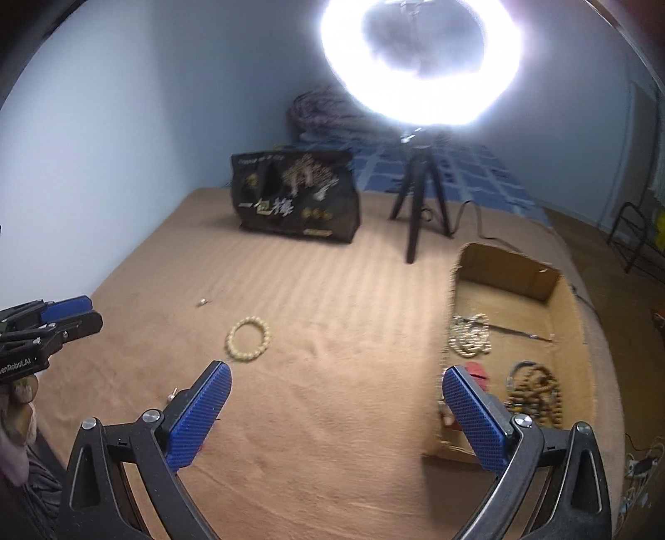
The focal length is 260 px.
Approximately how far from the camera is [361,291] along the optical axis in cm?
33.9

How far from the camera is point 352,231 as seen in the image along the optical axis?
40.9 cm

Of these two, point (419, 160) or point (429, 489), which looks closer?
point (429, 489)

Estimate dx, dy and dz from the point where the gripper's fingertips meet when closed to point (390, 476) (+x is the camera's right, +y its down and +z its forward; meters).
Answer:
(0.048, 0.127, 0.048)

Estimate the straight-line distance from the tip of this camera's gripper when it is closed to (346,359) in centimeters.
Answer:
14.4

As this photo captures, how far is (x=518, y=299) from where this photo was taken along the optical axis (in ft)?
0.971

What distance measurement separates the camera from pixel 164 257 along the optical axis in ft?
1.415

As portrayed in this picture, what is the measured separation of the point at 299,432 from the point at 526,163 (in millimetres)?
1838

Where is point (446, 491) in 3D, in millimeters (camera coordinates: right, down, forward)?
(100, 179, 157)

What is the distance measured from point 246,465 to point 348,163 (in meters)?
0.401

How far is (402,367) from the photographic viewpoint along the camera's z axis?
254 mm

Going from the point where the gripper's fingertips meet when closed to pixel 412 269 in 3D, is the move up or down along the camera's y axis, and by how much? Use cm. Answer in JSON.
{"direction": "up", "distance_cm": 6.6}

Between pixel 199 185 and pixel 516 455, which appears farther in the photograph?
pixel 199 185

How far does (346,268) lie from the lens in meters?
0.376

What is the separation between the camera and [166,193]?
1.784ft

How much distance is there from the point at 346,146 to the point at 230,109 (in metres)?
0.492

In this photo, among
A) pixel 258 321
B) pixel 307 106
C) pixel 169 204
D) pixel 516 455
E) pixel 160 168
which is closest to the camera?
pixel 516 455

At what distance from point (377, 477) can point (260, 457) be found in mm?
108

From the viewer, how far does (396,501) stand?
0.521 ft

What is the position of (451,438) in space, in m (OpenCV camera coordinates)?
(0.108, 0.137, 0.189)

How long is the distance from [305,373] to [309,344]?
0.037 m

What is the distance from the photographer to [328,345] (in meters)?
0.282

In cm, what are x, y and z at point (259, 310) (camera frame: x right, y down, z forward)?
(-9.8, 2.7, 32.6)

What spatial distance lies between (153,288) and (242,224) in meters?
0.220

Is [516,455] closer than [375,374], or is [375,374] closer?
[516,455]

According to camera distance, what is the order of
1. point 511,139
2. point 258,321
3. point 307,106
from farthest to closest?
point 511,139, point 307,106, point 258,321

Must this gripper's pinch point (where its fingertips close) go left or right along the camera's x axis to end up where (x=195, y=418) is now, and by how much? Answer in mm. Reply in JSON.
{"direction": "left", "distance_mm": 50}
